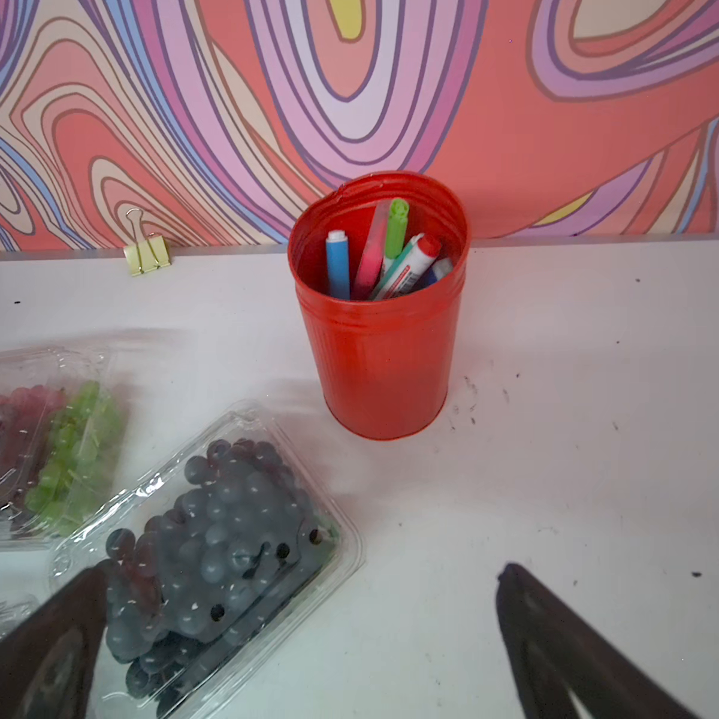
### Assuming x increases rightward, does the dark grape box at [225, 545] have a larger x-coordinate than the image's centre pixel?
a) no
b) yes
a

### If a tool sits on the left side of the red cup in the camera's view and pushes it sideways, will the red cup move away from the gripper?
a) yes
b) no
a

### After giving the photo a quarter turn to the left, is the gripper above or below the red cup?
a) above
b) below
b

